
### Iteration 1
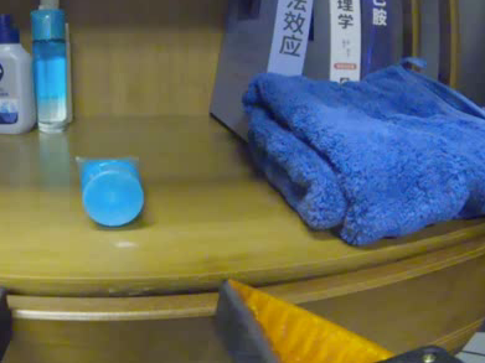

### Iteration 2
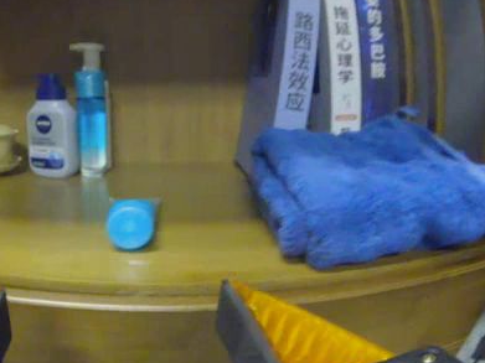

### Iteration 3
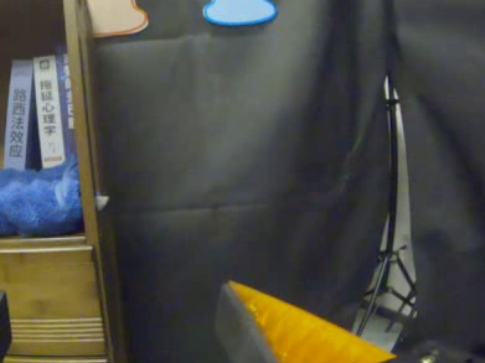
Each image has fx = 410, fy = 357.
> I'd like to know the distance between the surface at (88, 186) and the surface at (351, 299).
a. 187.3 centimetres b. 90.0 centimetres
b
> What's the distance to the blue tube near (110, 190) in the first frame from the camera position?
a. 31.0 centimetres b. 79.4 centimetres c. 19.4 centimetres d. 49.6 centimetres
c
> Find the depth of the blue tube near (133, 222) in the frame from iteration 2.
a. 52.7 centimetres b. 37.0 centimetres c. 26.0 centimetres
c
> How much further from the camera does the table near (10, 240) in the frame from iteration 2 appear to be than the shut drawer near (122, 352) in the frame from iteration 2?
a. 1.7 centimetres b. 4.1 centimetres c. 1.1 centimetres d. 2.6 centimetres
b
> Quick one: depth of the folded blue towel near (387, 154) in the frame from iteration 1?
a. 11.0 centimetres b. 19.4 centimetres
b
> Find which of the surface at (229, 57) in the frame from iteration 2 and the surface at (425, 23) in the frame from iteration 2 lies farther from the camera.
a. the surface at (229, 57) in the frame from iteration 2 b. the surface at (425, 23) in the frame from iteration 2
a
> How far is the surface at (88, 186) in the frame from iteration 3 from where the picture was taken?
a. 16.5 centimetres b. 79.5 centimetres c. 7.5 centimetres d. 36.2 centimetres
d
